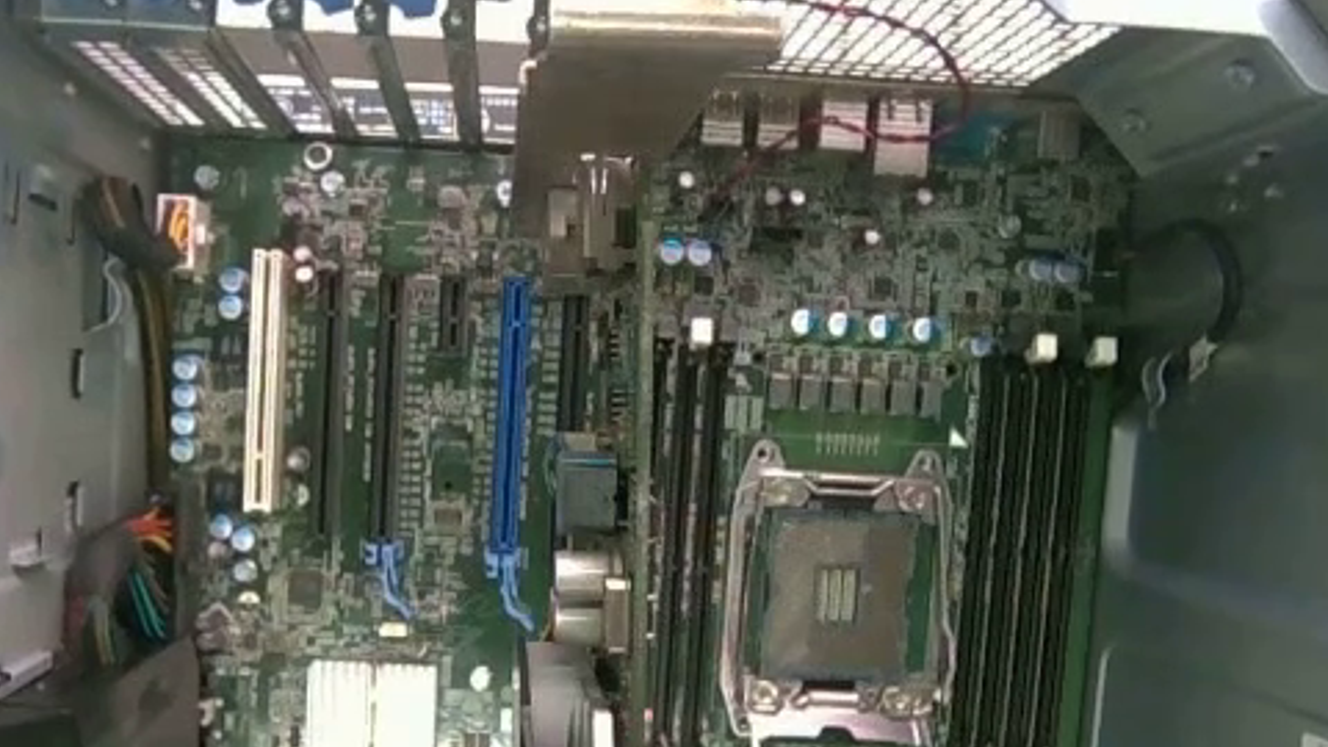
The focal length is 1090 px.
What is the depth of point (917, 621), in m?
0.376
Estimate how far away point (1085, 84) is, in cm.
30.8
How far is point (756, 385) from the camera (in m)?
0.370
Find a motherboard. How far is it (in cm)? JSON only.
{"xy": [861, 349], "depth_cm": 36.9}
